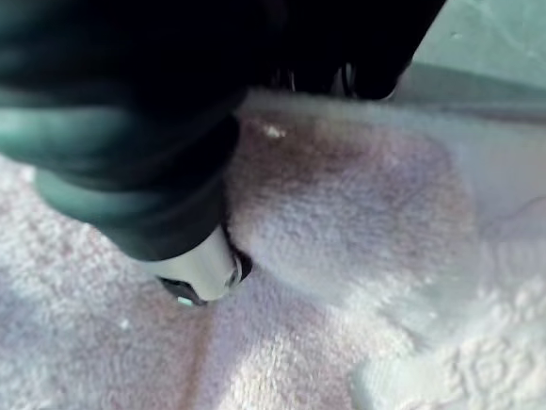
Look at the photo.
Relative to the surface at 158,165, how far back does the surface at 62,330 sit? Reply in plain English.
The surface at 62,330 sits 3.7cm further back.
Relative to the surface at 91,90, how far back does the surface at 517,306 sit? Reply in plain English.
The surface at 517,306 sits 8.4cm further back.
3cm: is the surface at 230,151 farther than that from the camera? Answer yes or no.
yes
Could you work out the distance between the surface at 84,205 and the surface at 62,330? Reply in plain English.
6.1cm or so.
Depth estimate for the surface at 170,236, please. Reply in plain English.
About 8.1cm.
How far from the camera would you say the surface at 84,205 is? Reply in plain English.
Maybe 6.5cm.
